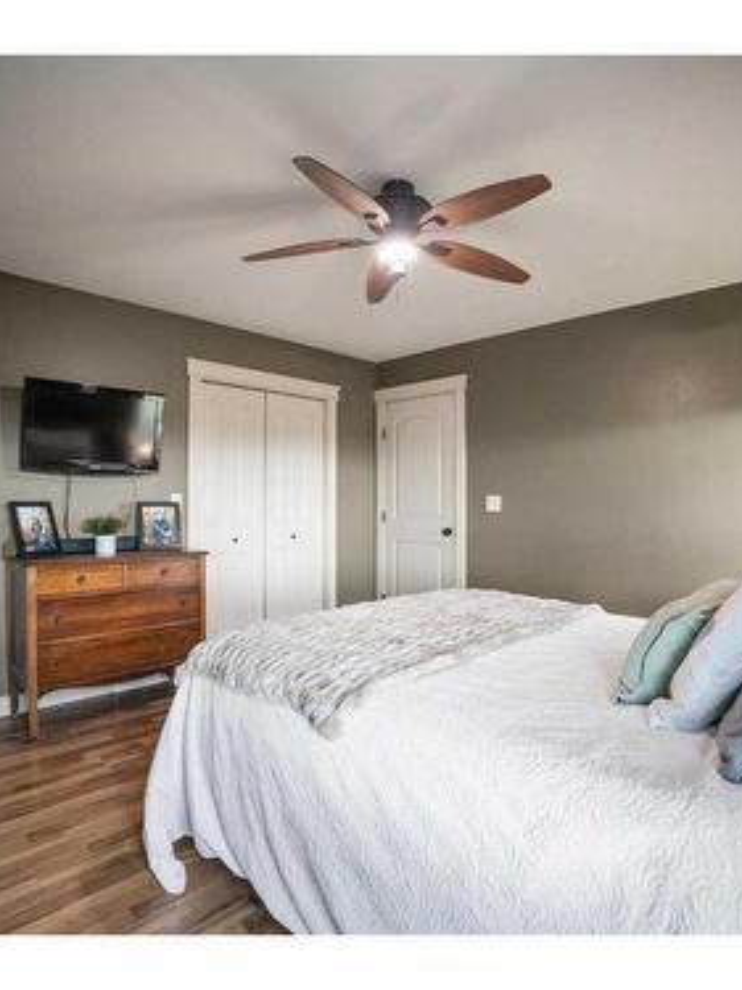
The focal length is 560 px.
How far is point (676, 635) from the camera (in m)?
1.359
